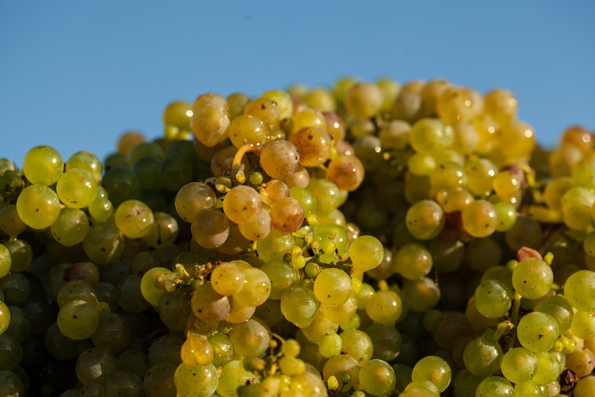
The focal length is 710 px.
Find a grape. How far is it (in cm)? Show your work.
Location: (38, 206)
Opposite edges: (25, 187), (50, 224)
Apparent span = √((50 − 25)² + (224 − 187)²) = 45 px
Actual span ≈ 1.4 cm
Distance = focal length × actual span / apparent span = 710 × 1.4 / 45 = 22.1 cm
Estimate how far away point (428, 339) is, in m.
0.263
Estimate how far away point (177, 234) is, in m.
0.259
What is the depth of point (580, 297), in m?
0.233
